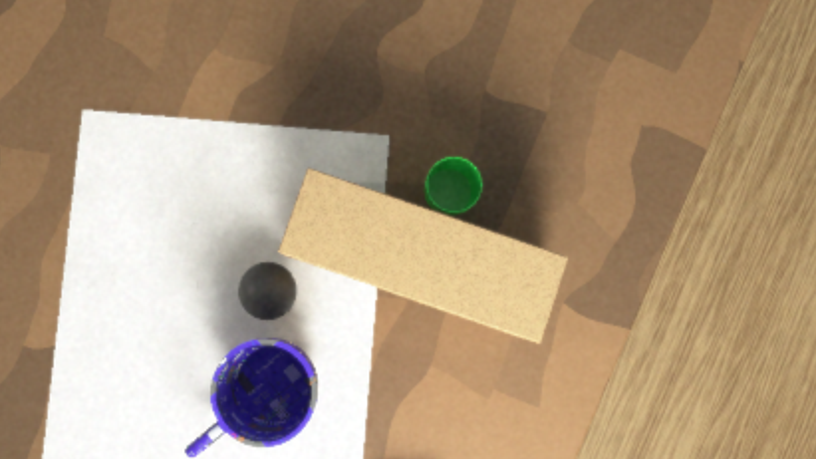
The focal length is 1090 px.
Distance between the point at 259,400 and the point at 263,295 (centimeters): 9
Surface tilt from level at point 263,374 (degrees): 0
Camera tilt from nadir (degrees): 4
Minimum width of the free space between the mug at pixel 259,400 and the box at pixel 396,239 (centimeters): 6
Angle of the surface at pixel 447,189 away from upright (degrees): 90
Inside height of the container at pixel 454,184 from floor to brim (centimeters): 5
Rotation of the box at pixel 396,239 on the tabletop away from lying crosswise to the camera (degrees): 19
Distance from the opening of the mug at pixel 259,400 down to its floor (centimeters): 8
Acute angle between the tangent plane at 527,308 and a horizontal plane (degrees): 0
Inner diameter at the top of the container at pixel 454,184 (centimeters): 4
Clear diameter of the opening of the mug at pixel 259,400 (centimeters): 6
